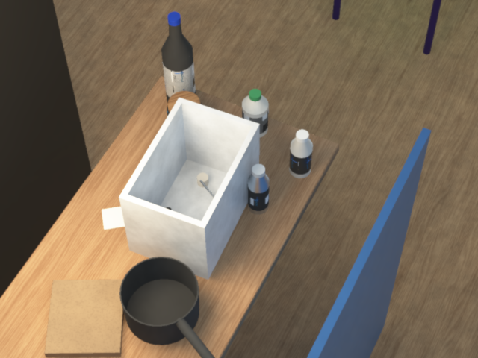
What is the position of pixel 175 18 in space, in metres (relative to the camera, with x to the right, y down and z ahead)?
(-0.148, -0.374, 2.305)

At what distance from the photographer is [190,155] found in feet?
7.937

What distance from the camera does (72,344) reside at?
2.137 metres

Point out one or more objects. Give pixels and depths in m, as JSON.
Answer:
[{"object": "bottle", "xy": [177, 59], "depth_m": 2.377}]

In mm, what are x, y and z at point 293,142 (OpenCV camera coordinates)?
(129, -87, 2330)

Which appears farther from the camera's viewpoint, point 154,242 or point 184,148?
point 184,148

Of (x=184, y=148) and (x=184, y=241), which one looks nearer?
(x=184, y=241)

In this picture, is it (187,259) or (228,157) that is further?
(228,157)

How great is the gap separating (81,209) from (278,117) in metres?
1.350

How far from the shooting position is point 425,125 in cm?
354.4

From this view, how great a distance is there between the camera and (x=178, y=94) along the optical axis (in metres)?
2.431

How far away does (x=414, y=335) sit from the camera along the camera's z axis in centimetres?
306.9

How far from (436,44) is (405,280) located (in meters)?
1.045

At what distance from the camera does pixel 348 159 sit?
3.462m

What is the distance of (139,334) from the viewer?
214.1 centimetres

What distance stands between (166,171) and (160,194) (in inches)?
2.25

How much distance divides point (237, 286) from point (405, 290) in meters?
1.074

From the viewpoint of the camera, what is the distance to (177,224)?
2.105 metres
